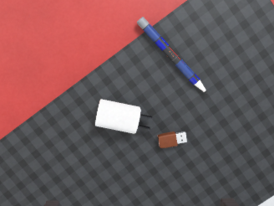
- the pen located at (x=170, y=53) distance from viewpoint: 32 cm
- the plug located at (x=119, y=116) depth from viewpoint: 31 cm
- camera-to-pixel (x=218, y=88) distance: 34 cm
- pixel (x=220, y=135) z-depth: 35 cm
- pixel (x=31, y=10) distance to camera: 31 cm
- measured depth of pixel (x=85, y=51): 33 cm
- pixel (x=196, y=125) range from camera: 35 cm
